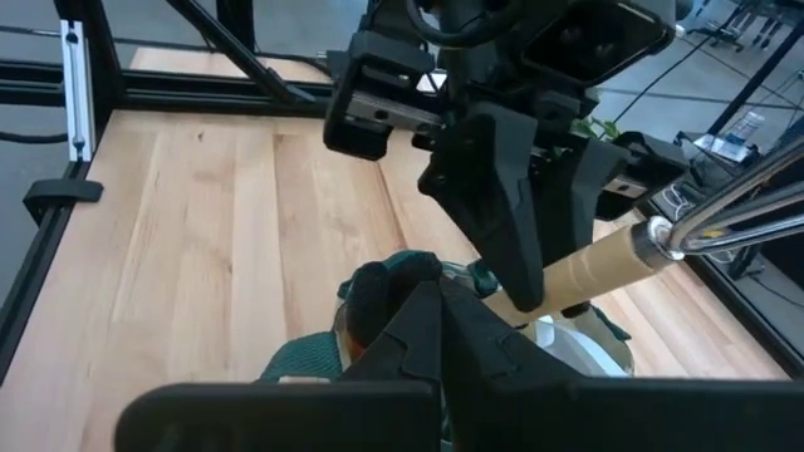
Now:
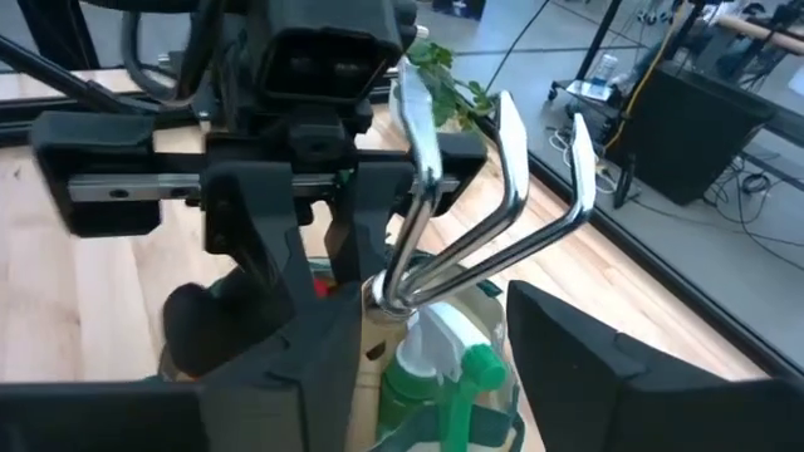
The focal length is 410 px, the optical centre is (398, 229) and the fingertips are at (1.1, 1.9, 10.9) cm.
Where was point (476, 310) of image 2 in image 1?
[603, 347]
